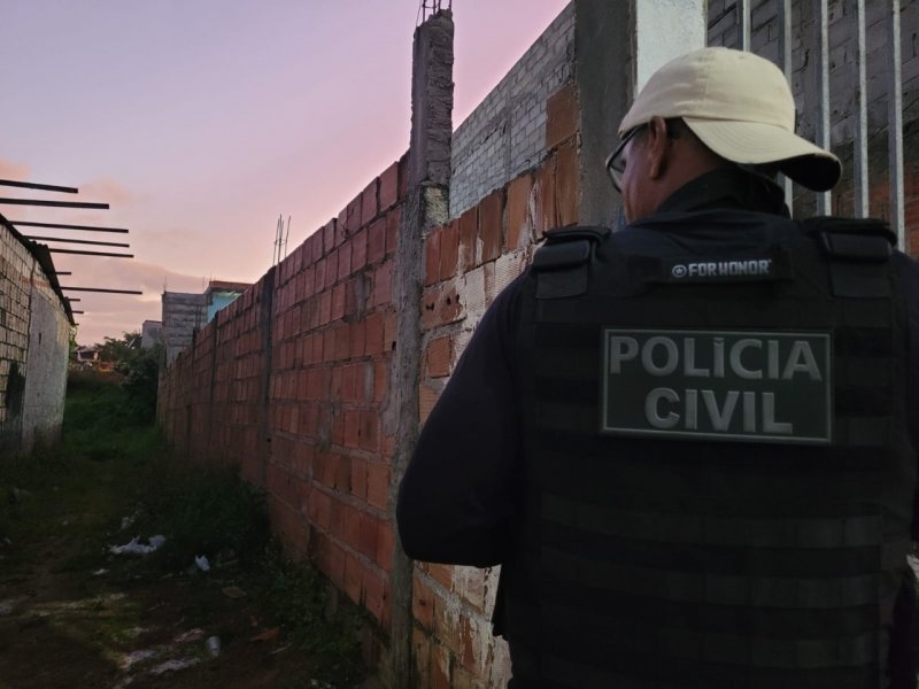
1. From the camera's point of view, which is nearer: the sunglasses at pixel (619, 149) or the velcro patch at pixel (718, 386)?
the velcro patch
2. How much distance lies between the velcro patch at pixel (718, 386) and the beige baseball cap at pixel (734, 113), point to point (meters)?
0.339 m
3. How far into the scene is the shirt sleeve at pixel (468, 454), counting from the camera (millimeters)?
1040 mm
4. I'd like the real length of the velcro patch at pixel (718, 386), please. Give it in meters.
0.235 m
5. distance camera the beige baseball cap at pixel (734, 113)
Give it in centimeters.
108.5 cm
